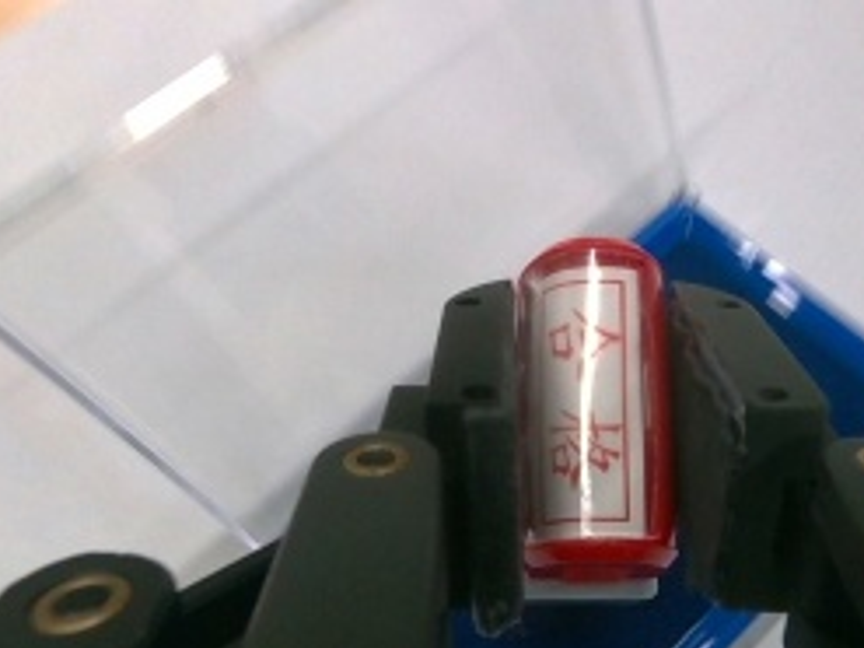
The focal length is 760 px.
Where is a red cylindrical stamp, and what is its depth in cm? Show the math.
Pixel: (592, 299)
Edge pixels: (590, 239), (601, 578)
Size in the image = sqrt((601 - 590)**2 + (578 - 239)**2) = 339 px
Actual size ~ 4.8 cm
Depth = focal length * actual size / size in the image = 760 * 4.8 / 339 = 10.8 cm
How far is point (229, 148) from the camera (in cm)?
23.0
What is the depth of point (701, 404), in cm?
9.5
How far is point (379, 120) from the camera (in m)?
0.23
